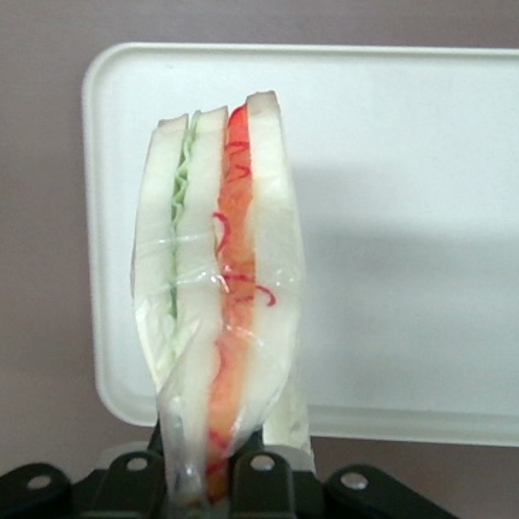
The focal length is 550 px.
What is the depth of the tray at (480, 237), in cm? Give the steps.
Actual size ≈ 27.2 cm
Edges: (385, 439), (392, 48)
Size in the image = √((392 − 385)² + (439 − 48)²) = 391 px
Distance from the camera = focal length × actual size / size in the image = 550 × 27.2 / 391 = 38.3 cm
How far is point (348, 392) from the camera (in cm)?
39.6
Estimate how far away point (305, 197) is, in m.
0.367
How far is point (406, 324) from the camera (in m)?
0.382
